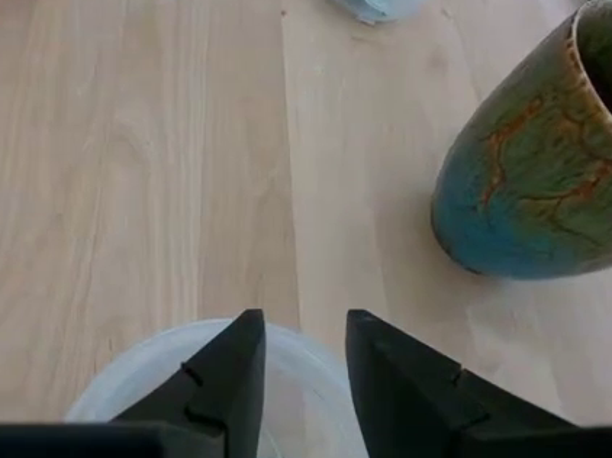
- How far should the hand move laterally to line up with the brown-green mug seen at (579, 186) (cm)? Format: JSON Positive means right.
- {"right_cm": 10.6}
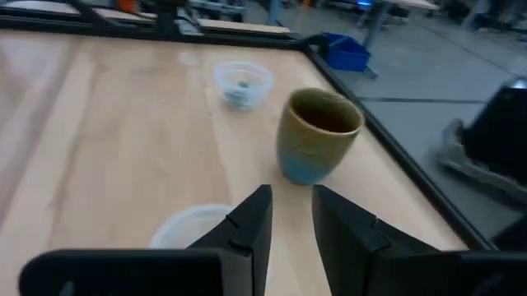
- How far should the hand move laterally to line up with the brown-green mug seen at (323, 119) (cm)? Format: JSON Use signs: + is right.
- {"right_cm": 7.3}
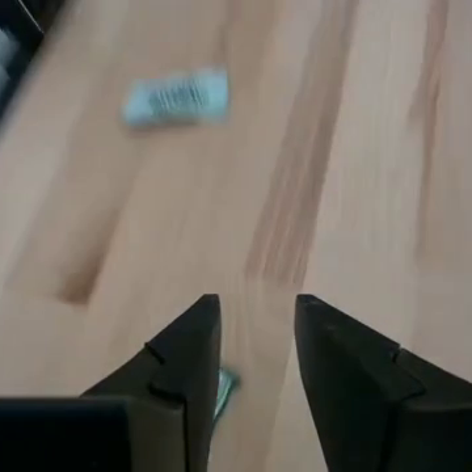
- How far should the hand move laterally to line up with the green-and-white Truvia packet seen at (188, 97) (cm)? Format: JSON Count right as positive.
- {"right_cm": -2.6}
